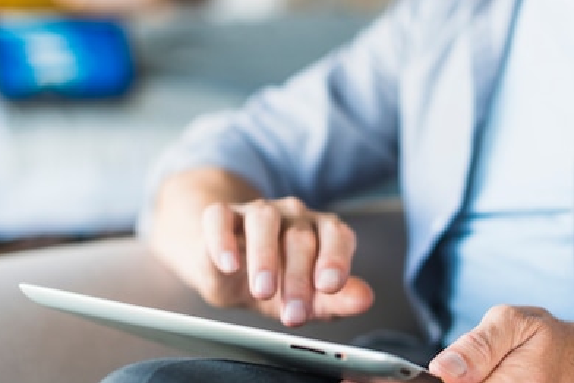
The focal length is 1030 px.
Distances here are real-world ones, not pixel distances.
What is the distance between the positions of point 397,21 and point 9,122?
43.5 inches

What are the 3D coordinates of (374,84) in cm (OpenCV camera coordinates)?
(10, -12, 118)

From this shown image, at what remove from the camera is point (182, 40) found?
275cm

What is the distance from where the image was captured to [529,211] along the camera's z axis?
99 cm

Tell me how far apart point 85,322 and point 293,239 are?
233 millimetres

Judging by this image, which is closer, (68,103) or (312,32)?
(68,103)

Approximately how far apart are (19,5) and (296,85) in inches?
62.1

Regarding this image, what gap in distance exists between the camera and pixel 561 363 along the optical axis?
676 mm

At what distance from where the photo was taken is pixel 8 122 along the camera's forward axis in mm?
2051

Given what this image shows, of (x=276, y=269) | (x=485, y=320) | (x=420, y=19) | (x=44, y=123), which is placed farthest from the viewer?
(x=44, y=123)

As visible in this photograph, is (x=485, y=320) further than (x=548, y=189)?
No

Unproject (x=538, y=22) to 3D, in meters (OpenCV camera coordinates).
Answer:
(0.26, -0.17, 1.05)

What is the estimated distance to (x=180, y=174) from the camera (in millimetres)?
1085

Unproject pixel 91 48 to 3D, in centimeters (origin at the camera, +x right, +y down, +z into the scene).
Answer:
(-43, -32, 228)

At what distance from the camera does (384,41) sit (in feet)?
3.90

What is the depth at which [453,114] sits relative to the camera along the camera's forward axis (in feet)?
3.47

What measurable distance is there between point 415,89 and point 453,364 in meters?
0.54

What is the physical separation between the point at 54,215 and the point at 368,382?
4.53 feet

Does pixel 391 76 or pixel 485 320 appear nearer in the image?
pixel 485 320

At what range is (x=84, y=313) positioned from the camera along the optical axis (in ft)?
2.20

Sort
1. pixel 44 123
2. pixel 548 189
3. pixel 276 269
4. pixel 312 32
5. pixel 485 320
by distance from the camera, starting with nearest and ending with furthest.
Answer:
pixel 485 320, pixel 276 269, pixel 548 189, pixel 44 123, pixel 312 32

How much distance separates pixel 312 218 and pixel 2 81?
1.49 metres

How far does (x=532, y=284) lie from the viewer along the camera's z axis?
98cm
